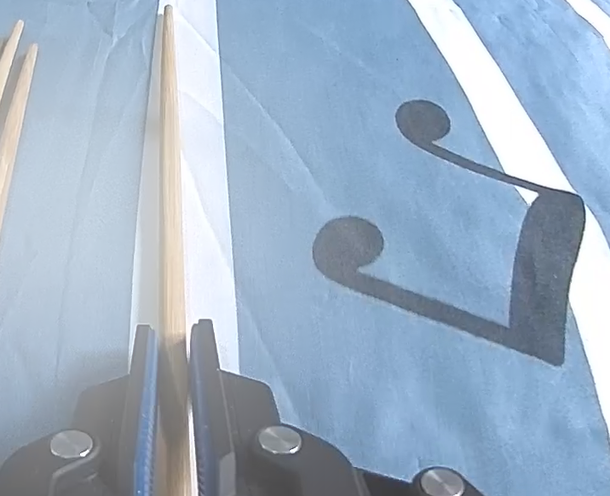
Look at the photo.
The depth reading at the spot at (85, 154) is 166 mm.
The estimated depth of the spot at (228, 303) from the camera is 140 mm.
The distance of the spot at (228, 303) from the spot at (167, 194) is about 41 mm.
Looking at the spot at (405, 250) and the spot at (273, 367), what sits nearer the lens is the spot at (273, 367).
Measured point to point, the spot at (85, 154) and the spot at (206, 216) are 51 mm apart.
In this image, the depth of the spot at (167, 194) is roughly 155 mm.
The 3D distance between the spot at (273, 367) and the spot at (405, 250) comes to 55 mm.
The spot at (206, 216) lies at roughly 157 mm from the camera.
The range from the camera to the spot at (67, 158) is 165 mm.
